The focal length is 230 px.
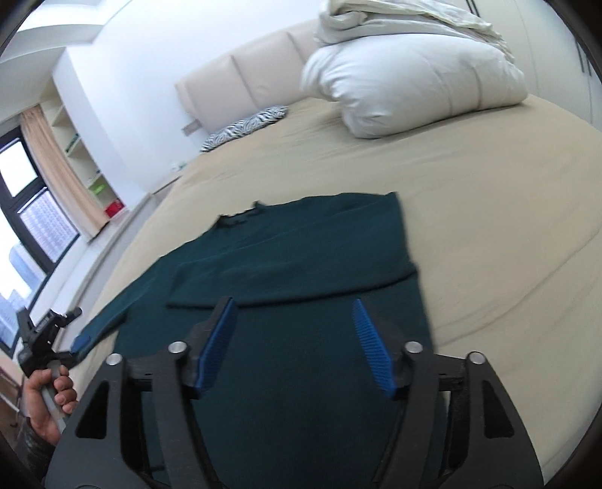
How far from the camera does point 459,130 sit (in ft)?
1.401

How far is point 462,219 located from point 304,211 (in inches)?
10.30

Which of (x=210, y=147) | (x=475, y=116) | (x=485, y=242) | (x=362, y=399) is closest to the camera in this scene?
(x=362, y=399)

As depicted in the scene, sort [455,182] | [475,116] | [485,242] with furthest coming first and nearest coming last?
[475,116] > [455,182] > [485,242]

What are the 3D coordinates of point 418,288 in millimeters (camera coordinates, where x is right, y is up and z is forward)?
(129, -42, 230)

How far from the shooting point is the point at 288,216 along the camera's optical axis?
428 millimetres

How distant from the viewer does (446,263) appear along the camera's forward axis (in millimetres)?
239

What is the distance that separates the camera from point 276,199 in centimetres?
52.2

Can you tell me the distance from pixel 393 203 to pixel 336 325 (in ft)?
0.696

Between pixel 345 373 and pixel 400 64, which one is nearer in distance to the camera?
pixel 345 373

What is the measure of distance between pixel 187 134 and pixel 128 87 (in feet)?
2.880

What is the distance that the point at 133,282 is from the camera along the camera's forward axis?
0.488 meters

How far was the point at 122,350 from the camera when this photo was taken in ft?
1.073

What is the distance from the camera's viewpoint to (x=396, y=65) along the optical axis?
15.87 inches

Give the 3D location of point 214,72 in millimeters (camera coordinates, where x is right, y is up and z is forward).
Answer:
(-690, 1445, 1430)

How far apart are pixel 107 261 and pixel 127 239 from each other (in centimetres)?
29.5

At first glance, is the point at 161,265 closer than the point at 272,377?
No

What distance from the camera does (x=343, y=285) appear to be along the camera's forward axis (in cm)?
27.3

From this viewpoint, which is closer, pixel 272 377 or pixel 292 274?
pixel 272 377

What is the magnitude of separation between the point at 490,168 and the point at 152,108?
8.217 ft

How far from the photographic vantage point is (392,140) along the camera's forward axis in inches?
20.23

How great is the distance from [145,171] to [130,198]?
0.302 meters

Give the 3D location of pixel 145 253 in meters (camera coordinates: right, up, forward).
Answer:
(-0.484, -0.013, 0.630)
